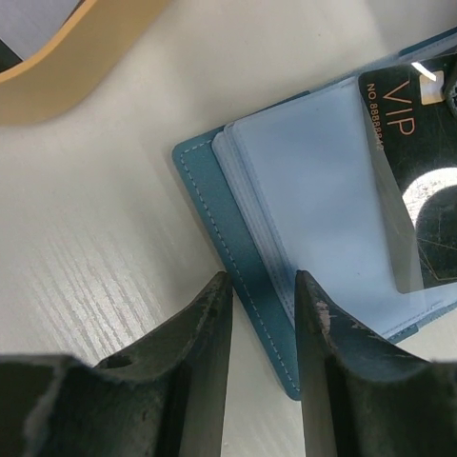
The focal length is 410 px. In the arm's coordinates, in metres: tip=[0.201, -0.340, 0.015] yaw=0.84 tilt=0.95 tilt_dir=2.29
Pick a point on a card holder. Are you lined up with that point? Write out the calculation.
Card holder: at (306, 200)
Spot straight below the gripper: (261, 280)
Offset right in the picture ≈ 0.016 m
Offset up in the picture ≈ 0.029 m
Picture right, in the arm's axes = (cos(yaw), sin(yaw)) = (cos(0.84), sin(0.84)) = (0.667, 0.745)
Picture up, in the arm's axes = (-sin(yaw), cos(yaw)) = (-0.745, 0.667)
Move = offset right · picture right + offset up · picture up = 0.016 · (0.667, 0.745) + 0.029 · (-0.745, 0.667) = (-0.011, 0.031) m
Goal = tip + move = (0.201, -0.340) + (-0.011, 0.031) = (0.190, -0.309) m
Distance to move = √((-0.011)² + 0.031²) = 0.033 m
Lined up (within 0.02 m)? 0.033 ≥ 0.02, so no
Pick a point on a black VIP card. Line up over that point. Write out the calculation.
Black VIP card: at (448, 190)
Spot straight below the gripper: (261, 280)
Offset right in the picture ≈ 0.071 m
Offset up in the picture ≈ 0.033 m
Picture right, in the arm's axes = (cos(yaw), sin(yaw)) = (cos(0.84), sin(0.84)) = (0.667, 0.745)
Picture up, in the arm's axes = (-sin(yaw), cos(yaw)) = (-0.745, 0.667)
Move = offset right · picture right + offset up · picture up = 0.071 · (0.667, 0.745) + 0.033 · (-0.745, 0.667) = (0.023, 0.075) m
Goal = tip + move = (0.201, -0.340) + (0.023, 0.075) = (0.224, -0.265) m
Distance to move = √(0.023² + 0.075²) = 0.078 m
Lined up already (within 0.02 m)? 0.078 ≥ 0.02, so no
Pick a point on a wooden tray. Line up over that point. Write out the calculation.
Wooden tray: at (39, 86)
Spot straight below the gripper: (261, 280)
Offset right in the picture ≈ -0.068 m
Offset up in the picture ≈ 0.056 m
Picture right, in the arm's axes = (cos(yaw), sin(yaw)) = (cos(0.84), sin(0.84)) = (0.667, 0.745)
Picture up, in the arm's axes = (-sin(yaw), cos(yaw)) = (-0.745, 0.667)
Move = offset right · picture right + offset up · picture up = -0.068 · (0.667, 0.745) + 0.056 · (-0.745, 0.667) = (-0.087, -0.013) m
Goal = tip + move = (0.201, -0.340) + (-0.087, -0.013) = (0.114, -0.353) m
Distance to move = √((-0.087)² + (-0.013)²) = 0.088 m
Lined up already (within 0.02 m)? 0.088 ≥ 0.02, so no
